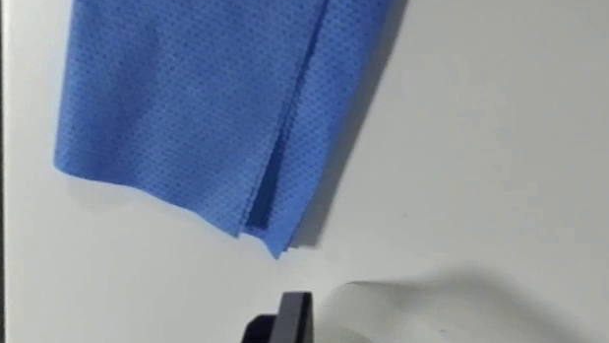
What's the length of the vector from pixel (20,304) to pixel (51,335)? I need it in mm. 27 millimeters.
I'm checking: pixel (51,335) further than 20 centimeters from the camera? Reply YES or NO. YES.
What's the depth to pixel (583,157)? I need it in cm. 33.1 centimeters.
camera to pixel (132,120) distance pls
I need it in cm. 37.0 centimeters.
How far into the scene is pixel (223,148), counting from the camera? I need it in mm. 365 millimeters.
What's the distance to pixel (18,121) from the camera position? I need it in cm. 39.1 centimeters.
